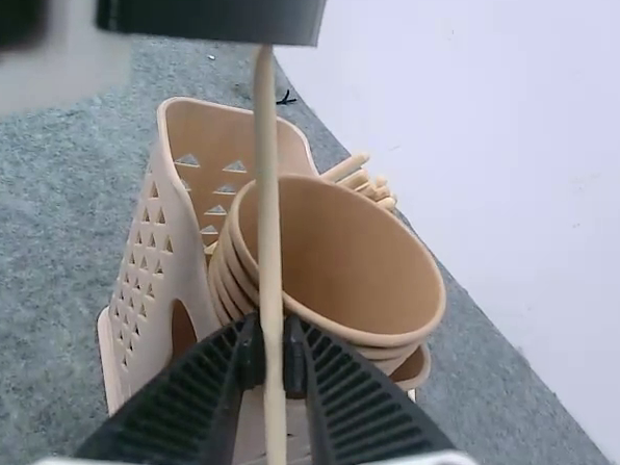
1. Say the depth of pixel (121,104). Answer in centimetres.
52.3 cm
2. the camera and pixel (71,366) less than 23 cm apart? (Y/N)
N
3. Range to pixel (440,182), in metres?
0.649 m
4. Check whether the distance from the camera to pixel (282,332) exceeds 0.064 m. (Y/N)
Y
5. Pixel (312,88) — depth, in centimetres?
80.2 cm
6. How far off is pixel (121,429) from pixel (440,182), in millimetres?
612 mm
